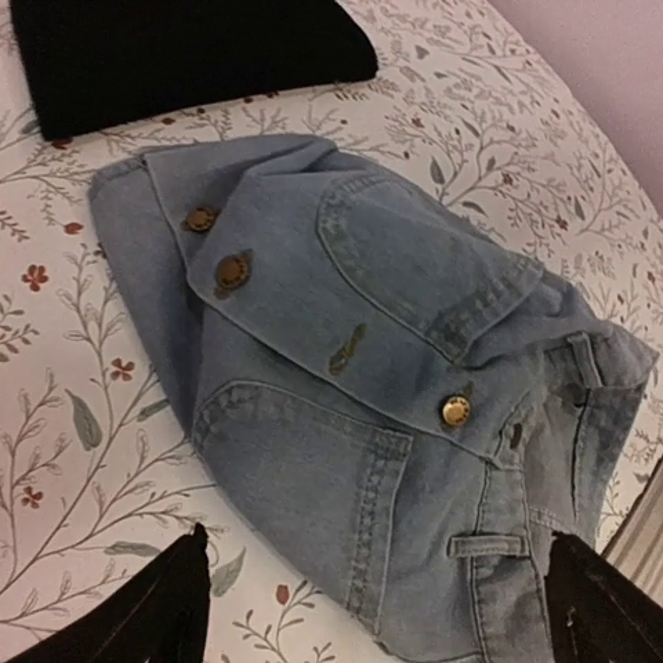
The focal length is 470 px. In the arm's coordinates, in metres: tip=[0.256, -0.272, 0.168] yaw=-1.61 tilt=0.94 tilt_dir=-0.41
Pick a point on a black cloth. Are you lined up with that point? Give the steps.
Black cloth: at (109, 62)
Spot straight below the gripper: (242, 532)
Gap right in the image ~ -0.149 m
Gap up in the image ~ 0.300 m
Image right, in the arm's axes = (cos(yaw), sin(yaw)) = (cos(-1.61), sin(-1.61)) = (-0.039, -0.999)
Image up, in the arm's axes = (-sin(yaw), cos(yaw)) = (0.999, -0.039)
Move = gap right * image right + gap up * image up = -0.149 * (-0.039, -0.999) + 0.300 * (0.999, -0.039) = (0.306, 0.137) m
New position = tip + move = (0.256, -0.272) + (0.306, 0.137) = (0.562, -0.135) m
Distance to move = sqrt(0.306**2 + 0.137**2) = 0.335 m
Lined up (within 0.02 m)? 0.335 >= 0.02, so no
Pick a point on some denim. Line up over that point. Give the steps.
Denim: at (308, 379)
Spot straight below the gripper: (242, 532)
Gap right in the image ~ 0.026 m
Gap up in the image ~ 0.084 m
Image right, in the arm's axes = (cos(yaw), sin(yaw)) = (cos(-1.61), sin(-1.61)) = (-0.039, -0.999)
Image up, in the arm's axes = (-sin(yaw), cos(yaw)) = (0.999, -0.039)
Move = gap right * image right + gap up * image up = 0.026 * (-0.039, -0.999) + 0.084 * (0.999, -0.039) = (0.083, -0.029) m
New position = tip + move = (0.256, -0.272) + (0.083, -0.029) = (0.339, -0.301) m
Distance to move = sqrt(0.083**2 + (-0.029)**2) = 0.088 m
Lined up to begin with (within 0.02 m)? 0.088 >= 0.02, so no
